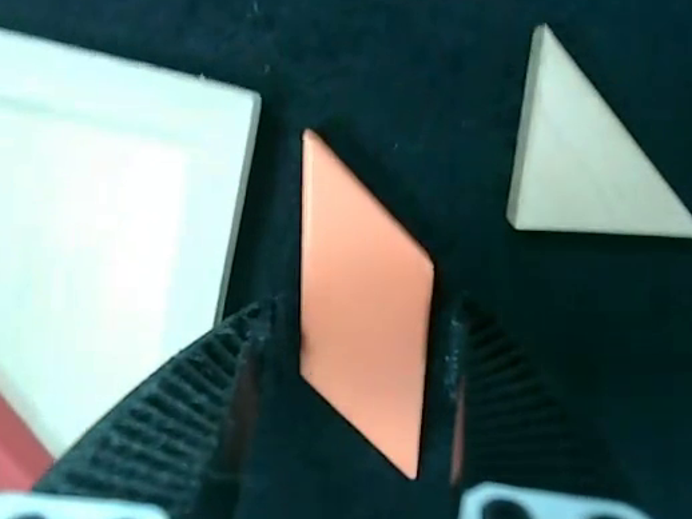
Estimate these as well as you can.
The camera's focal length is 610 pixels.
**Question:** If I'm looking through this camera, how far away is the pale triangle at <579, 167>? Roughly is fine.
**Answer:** 11 cm

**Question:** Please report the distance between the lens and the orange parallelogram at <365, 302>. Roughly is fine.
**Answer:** 13 cm

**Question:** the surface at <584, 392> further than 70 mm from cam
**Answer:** yes

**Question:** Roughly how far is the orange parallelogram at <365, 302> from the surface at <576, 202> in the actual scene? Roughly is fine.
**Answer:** 5 cm

